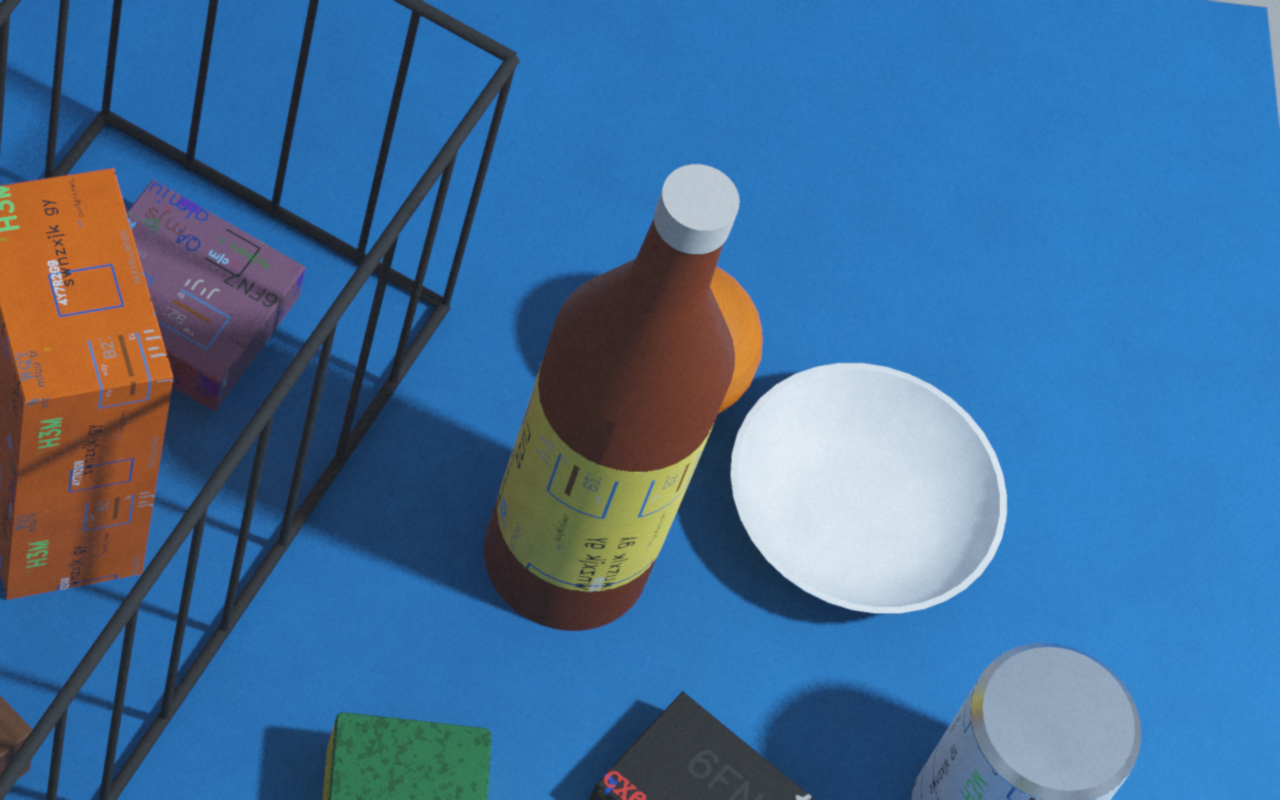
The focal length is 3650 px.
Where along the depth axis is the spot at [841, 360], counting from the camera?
Its depth is about 173 cm.
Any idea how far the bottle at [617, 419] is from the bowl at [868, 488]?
That's roughly 25 cm.
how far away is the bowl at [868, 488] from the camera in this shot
Maybe 169 cm.
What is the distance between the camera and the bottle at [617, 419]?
It's about 147 cm away.
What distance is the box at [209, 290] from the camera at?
Estimated at 165 cm.
